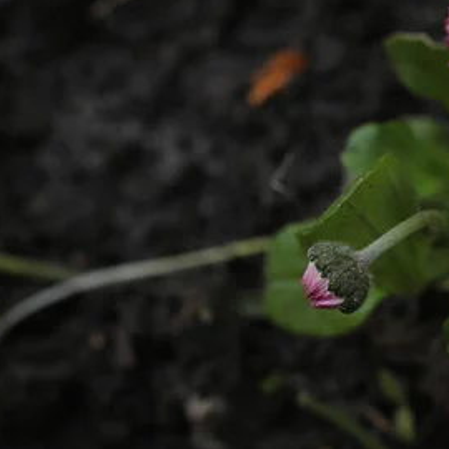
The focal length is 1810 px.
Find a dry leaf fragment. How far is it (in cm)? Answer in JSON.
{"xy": [275, 75], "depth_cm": 30.7}
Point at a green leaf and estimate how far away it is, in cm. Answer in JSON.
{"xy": [374, 222], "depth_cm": 24.2}
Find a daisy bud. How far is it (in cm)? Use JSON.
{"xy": [351, 265], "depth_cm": 22.5}
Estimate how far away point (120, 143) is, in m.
0.310
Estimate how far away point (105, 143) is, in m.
0.310
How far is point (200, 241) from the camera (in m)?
0.301
